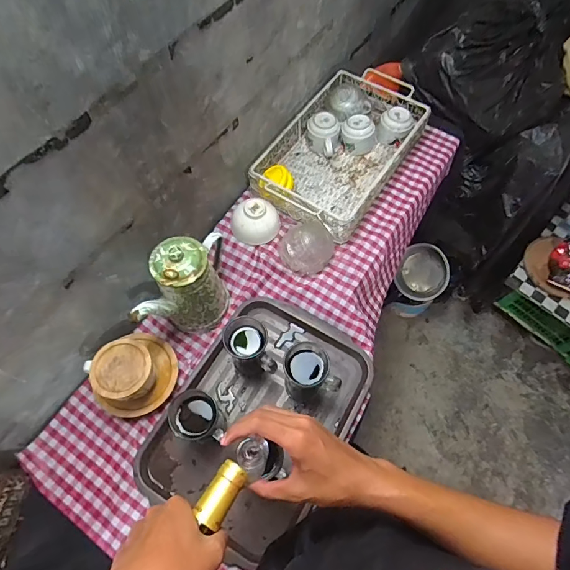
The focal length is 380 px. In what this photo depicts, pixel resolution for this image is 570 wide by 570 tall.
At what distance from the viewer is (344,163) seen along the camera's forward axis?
95.1 cm

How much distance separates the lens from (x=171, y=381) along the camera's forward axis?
2.394 ft

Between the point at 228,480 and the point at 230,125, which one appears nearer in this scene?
the point at 228,480

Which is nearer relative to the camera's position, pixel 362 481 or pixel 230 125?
pixel 362 481

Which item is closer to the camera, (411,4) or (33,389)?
(33,389)

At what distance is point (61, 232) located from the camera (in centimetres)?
53.0

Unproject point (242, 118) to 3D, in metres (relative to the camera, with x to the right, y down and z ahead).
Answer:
(-0.085, -0.333, 0.771)

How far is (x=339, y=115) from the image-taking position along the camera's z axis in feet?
3.148

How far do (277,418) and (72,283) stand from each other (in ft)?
1.359

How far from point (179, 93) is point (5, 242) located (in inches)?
12.61

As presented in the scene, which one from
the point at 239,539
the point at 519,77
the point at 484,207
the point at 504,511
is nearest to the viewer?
the point at 504,511

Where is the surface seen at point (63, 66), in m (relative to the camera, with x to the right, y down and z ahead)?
(-0.241, -0.237, 0.416)

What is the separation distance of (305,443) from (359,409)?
1.289 ft

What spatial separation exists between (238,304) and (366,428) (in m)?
0.893

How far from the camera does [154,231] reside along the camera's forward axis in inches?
28.26

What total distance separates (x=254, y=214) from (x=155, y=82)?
33.3 cm

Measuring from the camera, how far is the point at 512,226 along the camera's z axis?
1.110 metres

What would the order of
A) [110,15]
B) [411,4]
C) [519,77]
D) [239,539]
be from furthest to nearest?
1. [411,4]
2. [519,77]
3. [239,539]
4. [110,15]

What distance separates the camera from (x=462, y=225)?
48.34 inches

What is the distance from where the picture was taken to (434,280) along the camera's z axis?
1469mm

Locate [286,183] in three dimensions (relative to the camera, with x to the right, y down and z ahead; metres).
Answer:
(0.004, -0.230, 0.870)

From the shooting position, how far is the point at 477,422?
4.747 ft

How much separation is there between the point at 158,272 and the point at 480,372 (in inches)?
54.52
